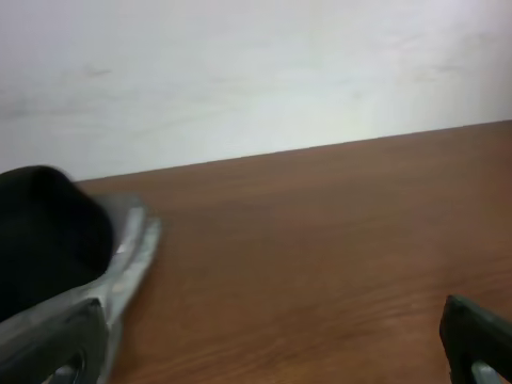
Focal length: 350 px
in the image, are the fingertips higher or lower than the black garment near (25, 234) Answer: lower
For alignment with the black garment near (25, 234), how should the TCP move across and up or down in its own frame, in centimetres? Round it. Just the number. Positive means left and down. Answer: [23, 10]
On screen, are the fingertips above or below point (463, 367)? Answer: above
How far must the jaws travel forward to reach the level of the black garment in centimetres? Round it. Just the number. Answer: 19
